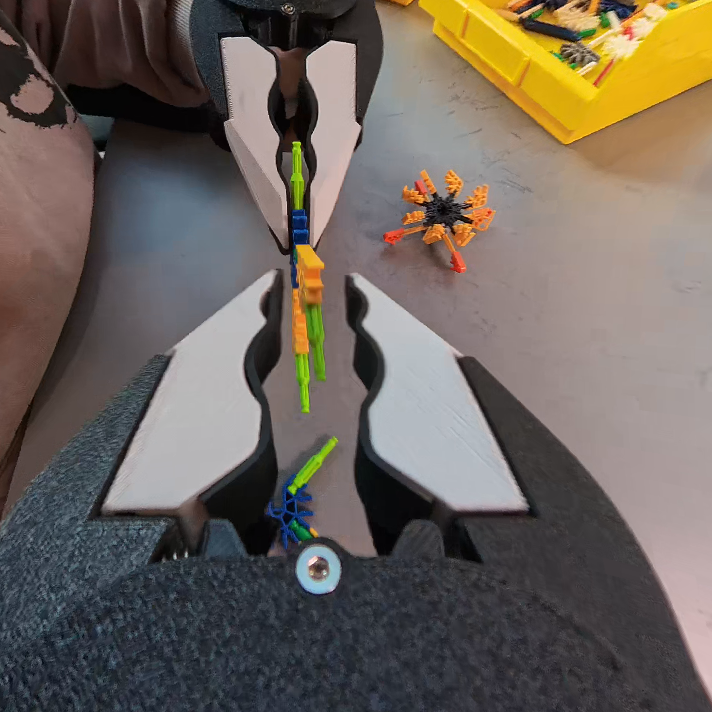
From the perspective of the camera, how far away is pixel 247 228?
0.906 feet

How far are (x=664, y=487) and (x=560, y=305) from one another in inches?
4.49

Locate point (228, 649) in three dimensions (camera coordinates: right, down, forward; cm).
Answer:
(-1.5, 3.3, 4.7)

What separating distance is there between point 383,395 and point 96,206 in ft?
1.001

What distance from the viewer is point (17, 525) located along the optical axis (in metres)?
0.059

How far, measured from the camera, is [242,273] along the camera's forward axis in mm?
263

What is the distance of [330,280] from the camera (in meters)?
0.266

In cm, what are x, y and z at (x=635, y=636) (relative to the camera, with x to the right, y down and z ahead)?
(3.4, 3.4, 5.7)

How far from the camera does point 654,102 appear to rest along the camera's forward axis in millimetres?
341

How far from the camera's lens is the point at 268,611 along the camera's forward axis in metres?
0.050

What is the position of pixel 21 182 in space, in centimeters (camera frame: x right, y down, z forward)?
(-19.2, -10.1, 19.6)

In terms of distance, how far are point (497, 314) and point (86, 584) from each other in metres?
0.255

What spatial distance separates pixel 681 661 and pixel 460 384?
0.163 feet

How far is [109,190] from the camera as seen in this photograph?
0.279 m

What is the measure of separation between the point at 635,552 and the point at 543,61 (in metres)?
0.346

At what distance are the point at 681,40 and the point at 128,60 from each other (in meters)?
0.390

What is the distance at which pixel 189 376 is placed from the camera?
0.087 m

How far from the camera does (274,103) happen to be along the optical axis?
0.574 ft
